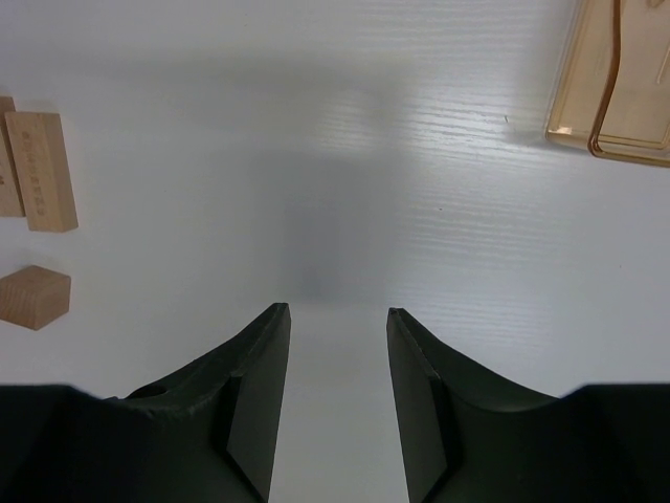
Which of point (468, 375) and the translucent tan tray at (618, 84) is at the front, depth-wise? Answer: Point (468, 375)
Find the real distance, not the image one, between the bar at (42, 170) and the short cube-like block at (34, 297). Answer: 83 mm
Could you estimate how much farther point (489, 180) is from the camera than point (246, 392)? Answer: 164 mm
